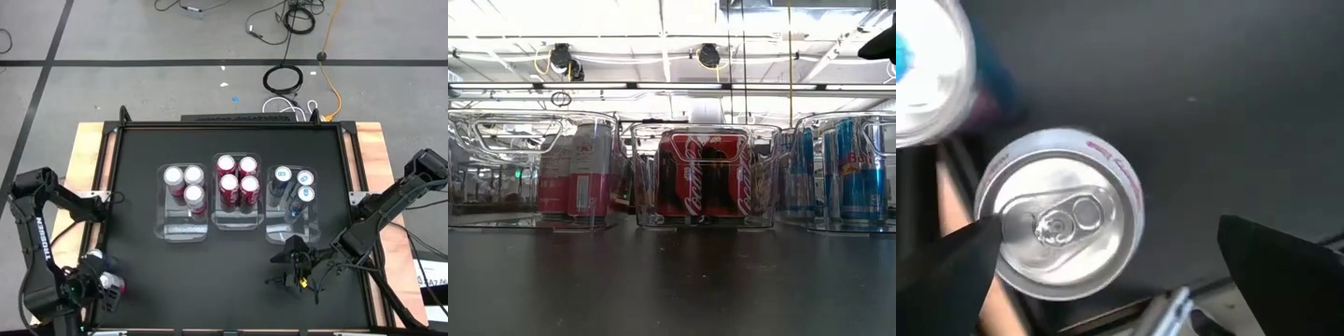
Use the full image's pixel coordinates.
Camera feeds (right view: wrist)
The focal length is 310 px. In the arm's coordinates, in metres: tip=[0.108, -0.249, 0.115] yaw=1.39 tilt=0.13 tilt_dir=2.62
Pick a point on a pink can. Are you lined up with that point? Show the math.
Pink can: pixel (1057, 228)
Where the gripper would land: (1107, 230)
Error right in the picture ~ -0.017 m
Error up in the picture ~ 0.004 m
Picture right, in the arm's axes = (cos(yaw), sin(yaw)) = (cos(1.39), sin(1.39)) = (0.180, 0.984)
Picture up, in the arm's axes = (-sin(yaw), cos(yaw)) = (-0.984, 0.180)
Move = error right * picture right + error up * picture up = -0.017 * (0.180, 0.984) + 0.004 * (-0.984, 0.180) = (-0.007, -0.016) m
Target = tip + move = (0.108, -0.249) + (-0.007, -0.016) = (0.101, -0.265) m
Length of the move = sqrt((-0.007)**2 + (-0.016)**2) = 0.017 m
Lined up (within 0.02 m)? 0.017 < 0.02, so yes
